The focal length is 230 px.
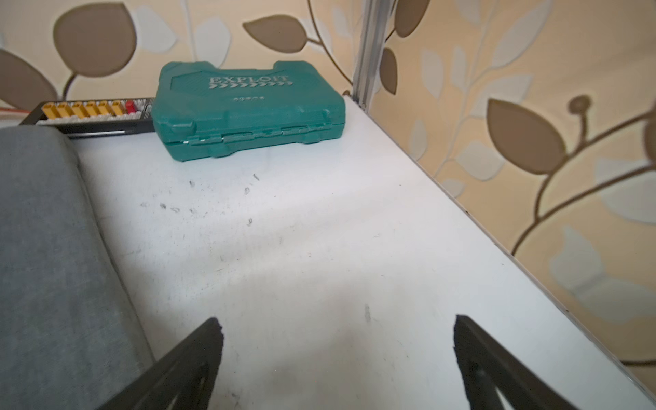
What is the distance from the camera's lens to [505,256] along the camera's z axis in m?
0.29

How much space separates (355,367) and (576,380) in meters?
0.19

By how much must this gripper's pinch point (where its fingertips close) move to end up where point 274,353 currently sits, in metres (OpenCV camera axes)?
(-0.043, 0.059, 0.085)

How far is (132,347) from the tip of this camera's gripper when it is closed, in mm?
144

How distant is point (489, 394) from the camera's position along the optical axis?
0.257 feet

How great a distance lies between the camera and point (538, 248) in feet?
0.85

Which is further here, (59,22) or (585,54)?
(59,22)

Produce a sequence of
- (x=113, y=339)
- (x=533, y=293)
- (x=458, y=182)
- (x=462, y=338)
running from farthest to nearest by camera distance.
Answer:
(x=458, y=182)
(x=533, y=293)
(x=113, y=339)
(x=462, y=338)

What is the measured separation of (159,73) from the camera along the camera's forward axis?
0.37 meters

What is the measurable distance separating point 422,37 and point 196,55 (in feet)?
1.19

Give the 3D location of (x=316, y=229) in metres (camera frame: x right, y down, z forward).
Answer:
(-0.014, 0.029, 0.270)

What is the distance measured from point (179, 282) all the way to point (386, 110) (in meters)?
0.38

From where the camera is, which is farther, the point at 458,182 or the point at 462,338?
the point at 458,182

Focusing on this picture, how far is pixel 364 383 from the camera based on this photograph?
173mm

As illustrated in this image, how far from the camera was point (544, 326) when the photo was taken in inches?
9.09

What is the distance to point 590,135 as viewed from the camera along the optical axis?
8.18 inches

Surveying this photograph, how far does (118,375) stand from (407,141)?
1.320 ft

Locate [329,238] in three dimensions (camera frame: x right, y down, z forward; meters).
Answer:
(0.001, 0.037, 0.264)

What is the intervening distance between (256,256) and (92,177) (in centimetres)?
22.9

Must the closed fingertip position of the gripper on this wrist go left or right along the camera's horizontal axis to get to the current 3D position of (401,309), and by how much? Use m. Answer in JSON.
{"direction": "right", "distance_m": 0.068}

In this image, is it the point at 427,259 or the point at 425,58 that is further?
the point at 425,58

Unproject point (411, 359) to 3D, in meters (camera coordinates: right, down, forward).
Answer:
(0.068, 0.118, 0.187)

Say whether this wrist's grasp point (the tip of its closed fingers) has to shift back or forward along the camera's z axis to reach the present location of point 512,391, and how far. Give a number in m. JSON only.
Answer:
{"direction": "back", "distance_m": 0.029}

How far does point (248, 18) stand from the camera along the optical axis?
39.5 centimetres

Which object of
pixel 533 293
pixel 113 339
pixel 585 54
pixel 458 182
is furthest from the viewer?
pixel 458 182

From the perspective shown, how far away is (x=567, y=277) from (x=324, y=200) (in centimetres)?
27.7

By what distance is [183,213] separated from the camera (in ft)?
0.84
